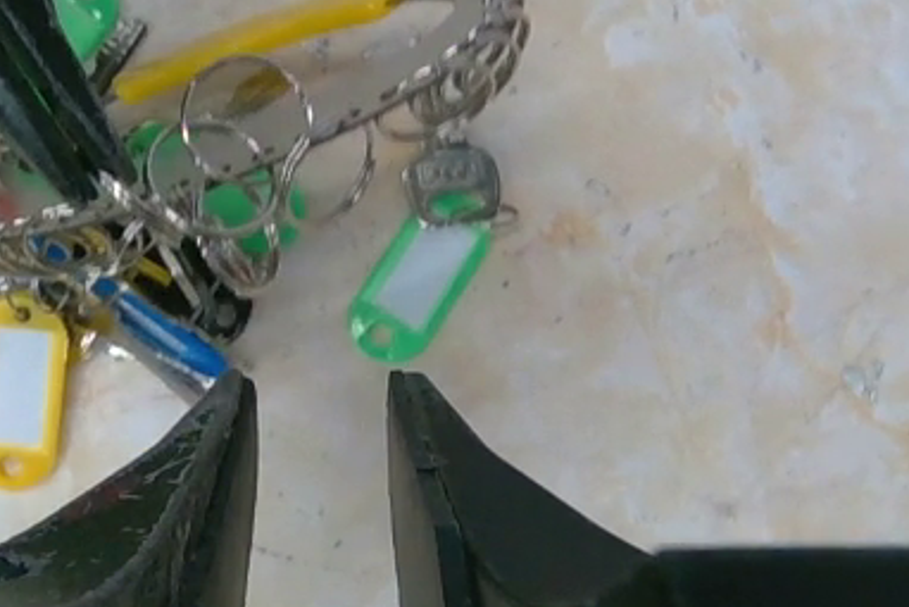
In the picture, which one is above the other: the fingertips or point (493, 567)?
In the picture, the fingertips are above point (493, 567).
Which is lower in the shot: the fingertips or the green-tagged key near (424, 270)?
In the shot, the fingertips appear lower than the green-tagged key near (424, 270).
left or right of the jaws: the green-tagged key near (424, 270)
Going by the photo, right.
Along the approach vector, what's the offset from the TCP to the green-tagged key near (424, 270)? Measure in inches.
About 3 in along the axis.
